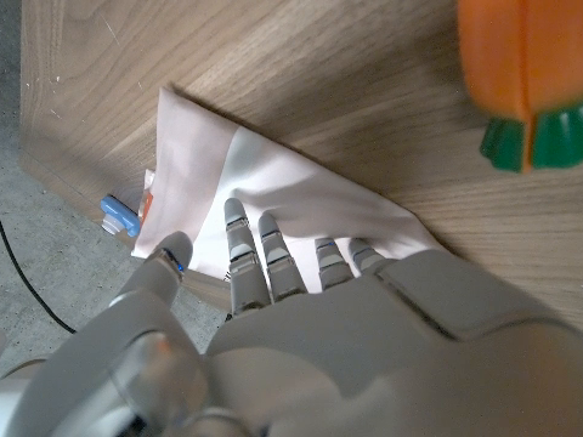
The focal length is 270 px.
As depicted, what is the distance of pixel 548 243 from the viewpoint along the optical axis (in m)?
0.170

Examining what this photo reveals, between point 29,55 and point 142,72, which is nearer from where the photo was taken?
point 142,72

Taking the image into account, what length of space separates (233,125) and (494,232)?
0.171 metres

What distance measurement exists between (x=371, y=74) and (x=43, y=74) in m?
0.313

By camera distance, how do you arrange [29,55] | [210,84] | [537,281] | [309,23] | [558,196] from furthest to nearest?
[29,55] → [537,281] → [210,84] → [558,196] → [309,23]

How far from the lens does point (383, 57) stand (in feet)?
0.412

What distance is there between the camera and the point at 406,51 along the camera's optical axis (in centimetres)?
12.1

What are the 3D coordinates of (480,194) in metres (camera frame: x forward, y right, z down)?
(0.162, 0.098, -0.011)

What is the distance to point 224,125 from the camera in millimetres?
185

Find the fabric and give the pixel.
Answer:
(269, 182)

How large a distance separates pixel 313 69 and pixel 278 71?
0.020 m

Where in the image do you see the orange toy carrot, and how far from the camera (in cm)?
(542, 73), 8.0 cm

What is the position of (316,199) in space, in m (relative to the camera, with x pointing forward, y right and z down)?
(0.191, 0.016, -0.012)

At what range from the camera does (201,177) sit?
0.214 metres

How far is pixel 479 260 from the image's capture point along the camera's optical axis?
202mm

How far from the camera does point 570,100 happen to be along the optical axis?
8.3 centimetres

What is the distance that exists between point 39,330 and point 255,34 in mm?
931

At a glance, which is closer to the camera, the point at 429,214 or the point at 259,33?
the point at 259,33

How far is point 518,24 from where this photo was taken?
0.075 m
